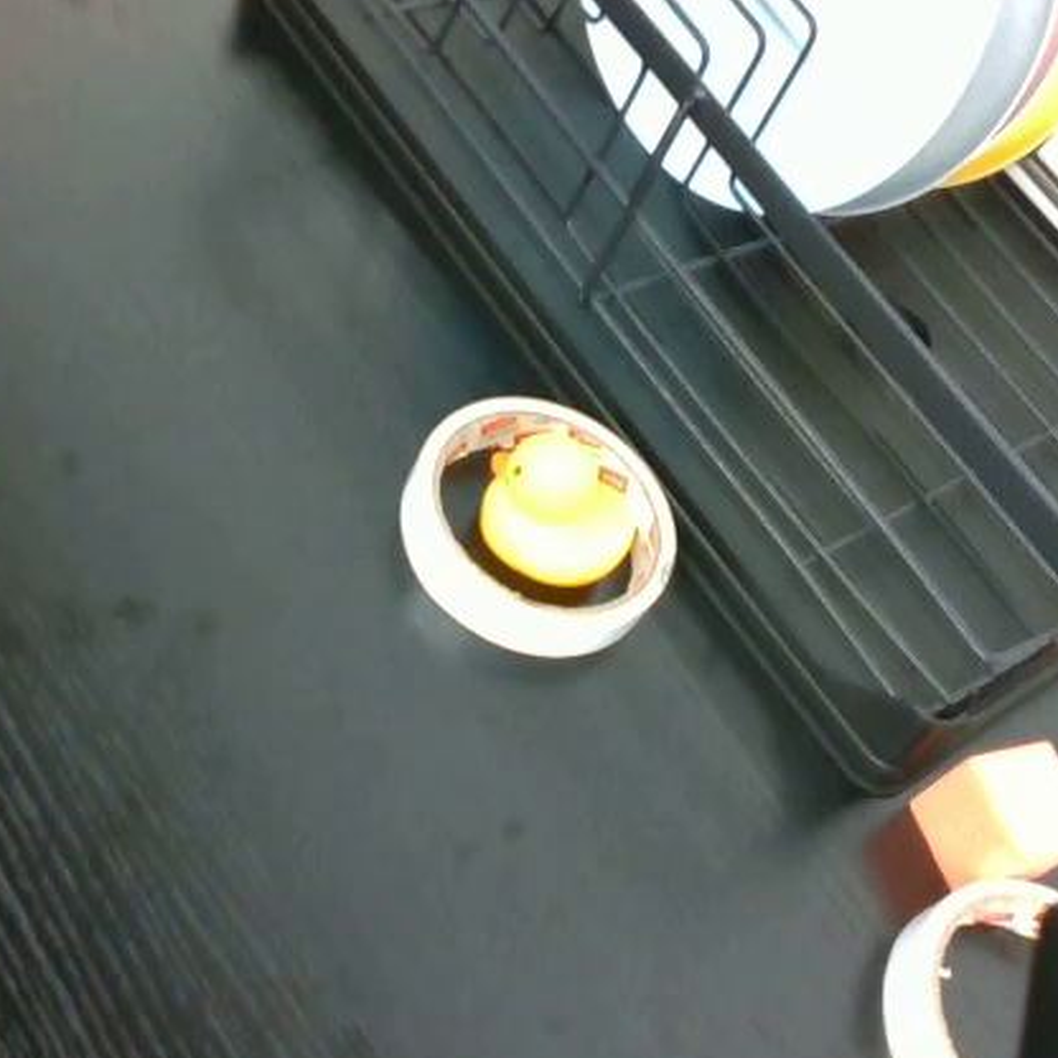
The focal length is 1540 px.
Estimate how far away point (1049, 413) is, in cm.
66.1
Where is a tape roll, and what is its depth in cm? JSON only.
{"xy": [532, 629], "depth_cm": 49.1}
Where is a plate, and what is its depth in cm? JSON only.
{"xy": [901, 26], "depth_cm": 58.9}
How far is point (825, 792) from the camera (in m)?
0.521
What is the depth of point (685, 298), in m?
0.594
